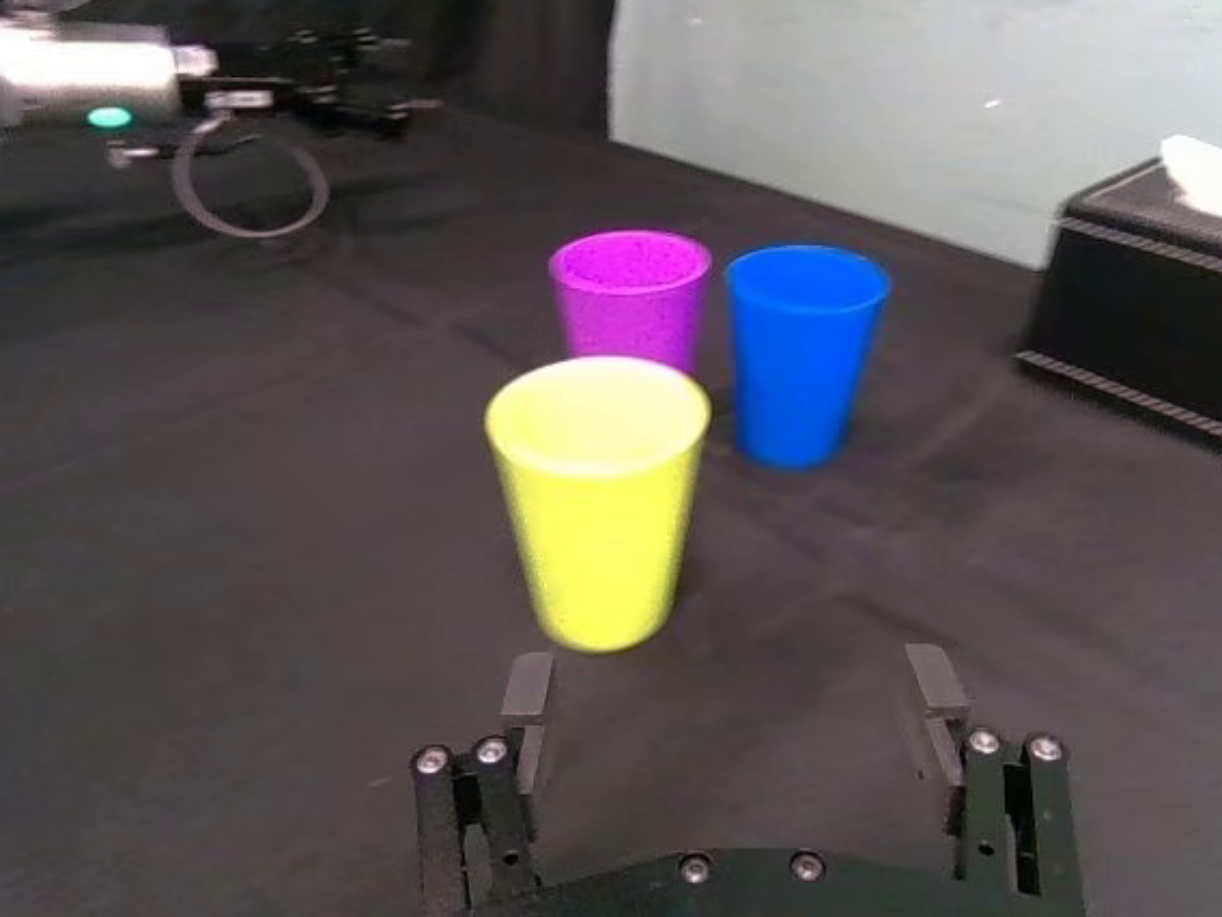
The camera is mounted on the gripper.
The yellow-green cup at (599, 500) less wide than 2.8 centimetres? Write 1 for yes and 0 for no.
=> 0
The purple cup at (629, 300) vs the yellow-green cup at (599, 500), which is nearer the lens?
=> the yellow-green cup
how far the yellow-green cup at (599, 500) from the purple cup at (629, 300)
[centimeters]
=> approximately 11.8 centimetres
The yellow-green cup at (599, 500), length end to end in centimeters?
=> approximately 9.5 centimetres
